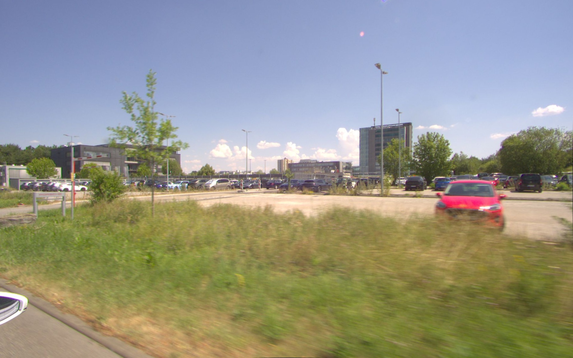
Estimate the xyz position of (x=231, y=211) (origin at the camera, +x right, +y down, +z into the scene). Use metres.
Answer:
(-1.78, 0.86, 9.46)

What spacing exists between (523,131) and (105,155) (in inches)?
2189

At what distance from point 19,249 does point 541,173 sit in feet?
191

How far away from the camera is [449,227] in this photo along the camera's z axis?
22.8 ft

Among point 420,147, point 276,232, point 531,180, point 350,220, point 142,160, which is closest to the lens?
point 276,232

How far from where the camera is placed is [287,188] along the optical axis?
102 feet

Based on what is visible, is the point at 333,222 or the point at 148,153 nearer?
the point at 333,222

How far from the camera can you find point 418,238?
565 cm

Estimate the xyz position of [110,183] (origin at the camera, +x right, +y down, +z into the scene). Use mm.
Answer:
(-9688, -73, 16117)

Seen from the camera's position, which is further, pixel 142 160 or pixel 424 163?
pixel 424 163

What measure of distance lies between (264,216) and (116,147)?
5.09 m

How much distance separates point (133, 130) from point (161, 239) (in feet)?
13.7

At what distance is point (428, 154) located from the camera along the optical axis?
166ft

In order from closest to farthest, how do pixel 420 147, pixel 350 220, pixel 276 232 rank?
pixel 276 232 < pixel 350 220 < pixel 420 147

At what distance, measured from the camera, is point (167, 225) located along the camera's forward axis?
26.3 ft

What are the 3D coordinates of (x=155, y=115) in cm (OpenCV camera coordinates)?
(-411, -209, 918)

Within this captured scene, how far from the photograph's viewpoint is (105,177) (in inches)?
614

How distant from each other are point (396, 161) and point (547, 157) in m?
21.6

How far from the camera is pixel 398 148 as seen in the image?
55768 mm

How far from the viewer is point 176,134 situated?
9974mm

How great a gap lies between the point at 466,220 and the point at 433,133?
49.9 m

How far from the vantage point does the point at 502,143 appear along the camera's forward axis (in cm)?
4634
